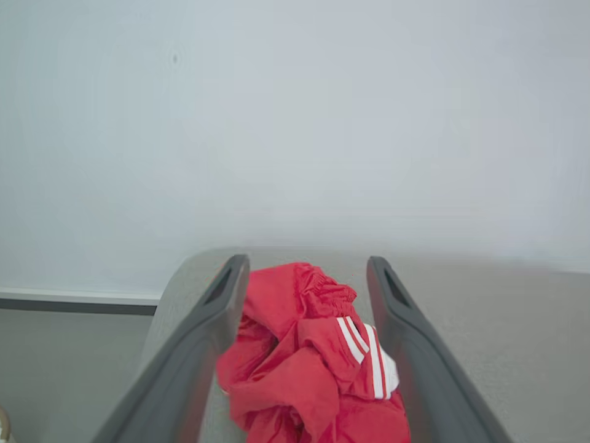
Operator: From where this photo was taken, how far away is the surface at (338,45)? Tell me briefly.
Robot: About 420 mm.
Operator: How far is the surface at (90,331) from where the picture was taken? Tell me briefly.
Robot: 682 mm from the camera.
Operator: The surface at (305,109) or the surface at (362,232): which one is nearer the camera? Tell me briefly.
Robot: Should be the surface at (305,109).
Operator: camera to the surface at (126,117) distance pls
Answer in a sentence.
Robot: Its depth is about 471 mm.
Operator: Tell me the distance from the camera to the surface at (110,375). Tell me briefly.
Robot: Roughly 608 mm.
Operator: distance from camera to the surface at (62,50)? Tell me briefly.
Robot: Maybe 420 mm.
